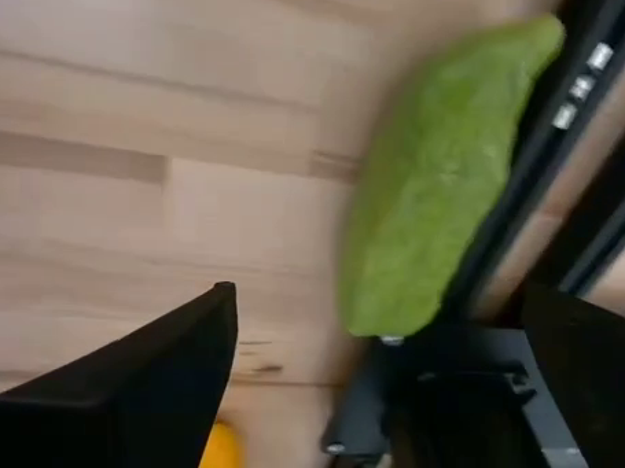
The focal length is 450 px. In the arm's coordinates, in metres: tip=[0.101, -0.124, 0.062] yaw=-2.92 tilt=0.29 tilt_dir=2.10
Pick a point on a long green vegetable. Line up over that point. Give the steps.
Long green vegetable: pixel (438, 180)
Spot straight below the gripper: (354, 152)
Offset right in the image ≈ 0.022 m
Offset up in the image ≈ 0.008 m (as if seen from straight overhead; perspective puts the point's pixel below the landing spot)
Image right, in the arm's axes = (cos(yaw), sin(yaw)) = (cos(-2.92), sin(-2.92)) = (-0.976, -0.220)
Image up, in the arm's axes = (-sin(yaw), cos(yaw)) = (0.220, -0.976)
Move = offset right · image right + offset up · image up = 0.022 · (-0.976, -0.220) + 0.008 · (0.220, -0.976) = (-0.020, -0.013) m
New position = tip + move = (0.101, -0.124) + (-0.020, -0.013) = (0.081, -0.137) m
Distance to move = √((-0.020)² + (-0.013)²) = 0.024 m
Lined up before moving (within 0.02 m)? 0.024 ≥ 0.02, so no
